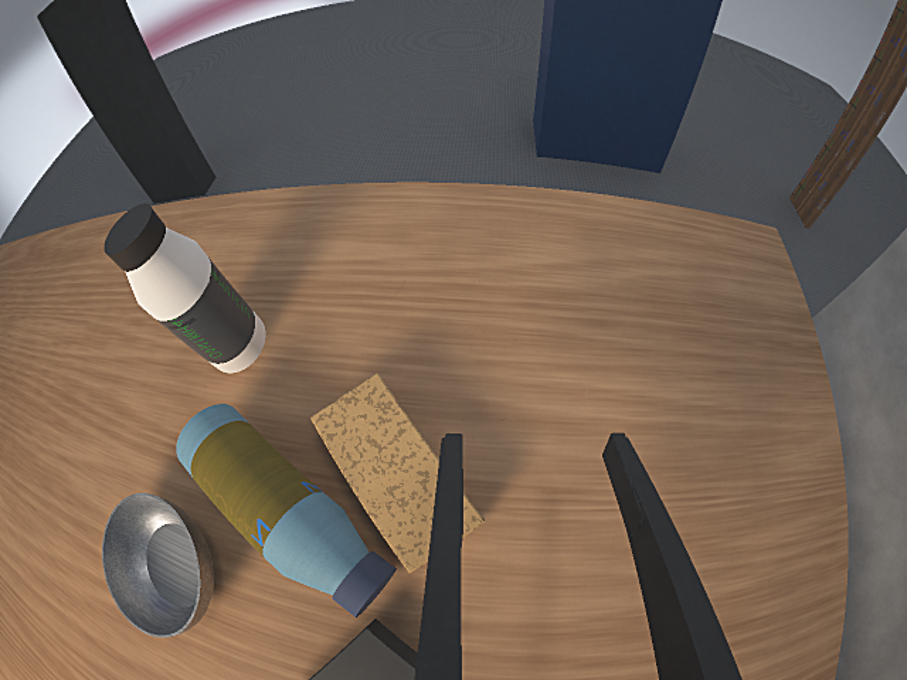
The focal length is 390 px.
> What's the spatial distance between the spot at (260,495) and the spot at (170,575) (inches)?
4.2 in
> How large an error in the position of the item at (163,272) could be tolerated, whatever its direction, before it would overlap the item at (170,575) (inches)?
3.4 in
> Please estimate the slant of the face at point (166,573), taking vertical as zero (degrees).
90°
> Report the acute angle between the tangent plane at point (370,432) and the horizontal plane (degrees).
0°
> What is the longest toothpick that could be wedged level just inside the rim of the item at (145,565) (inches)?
3.1 in
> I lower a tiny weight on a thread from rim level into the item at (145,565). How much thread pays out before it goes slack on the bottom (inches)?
1.0 in
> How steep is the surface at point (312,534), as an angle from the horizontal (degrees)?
29°
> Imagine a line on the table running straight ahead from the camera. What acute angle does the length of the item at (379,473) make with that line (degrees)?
31°
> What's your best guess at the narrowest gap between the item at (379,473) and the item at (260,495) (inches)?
0.2 in
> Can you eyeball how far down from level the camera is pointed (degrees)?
63°
